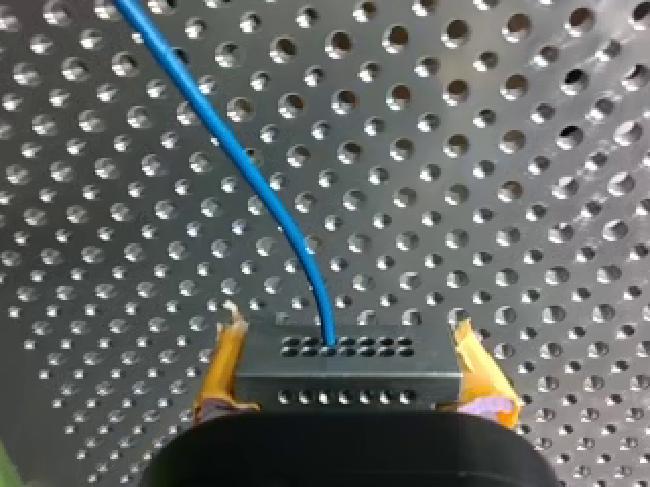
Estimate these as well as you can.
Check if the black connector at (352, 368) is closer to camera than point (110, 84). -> yes
